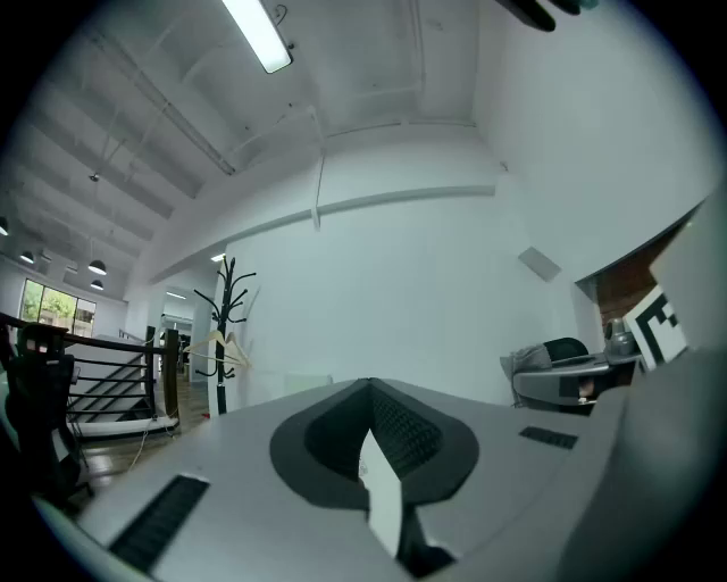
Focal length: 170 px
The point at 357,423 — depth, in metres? About 0.088 m.
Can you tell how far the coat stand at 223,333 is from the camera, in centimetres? About 85.9 cm.
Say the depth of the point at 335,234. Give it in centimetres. About 113.3 cm.
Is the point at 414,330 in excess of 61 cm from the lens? Yes.
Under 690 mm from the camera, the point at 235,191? No.
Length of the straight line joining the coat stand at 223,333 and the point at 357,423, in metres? About 1.173 m.
